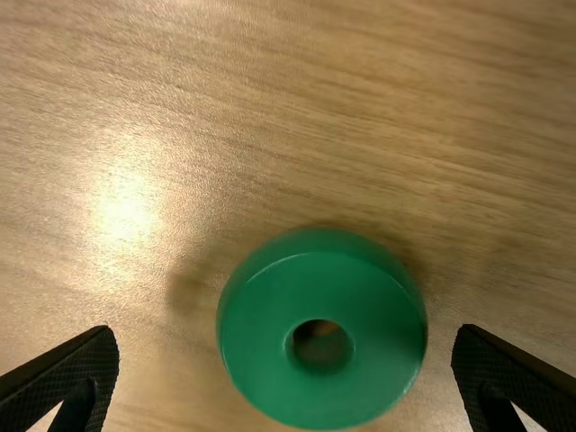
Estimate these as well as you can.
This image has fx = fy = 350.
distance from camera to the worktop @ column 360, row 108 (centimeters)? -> 9.6 cm.
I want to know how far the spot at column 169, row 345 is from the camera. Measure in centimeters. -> 11.7 cm.
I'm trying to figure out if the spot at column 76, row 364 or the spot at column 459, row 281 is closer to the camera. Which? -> The spot at column 76, row 364.
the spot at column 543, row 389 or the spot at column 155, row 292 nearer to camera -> The spot at column 543, row 389.
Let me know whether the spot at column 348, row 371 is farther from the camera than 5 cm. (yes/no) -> Yes.
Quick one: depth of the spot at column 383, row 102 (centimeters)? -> 9.5 cm.
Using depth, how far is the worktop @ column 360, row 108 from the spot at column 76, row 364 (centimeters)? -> 9.5 cm.
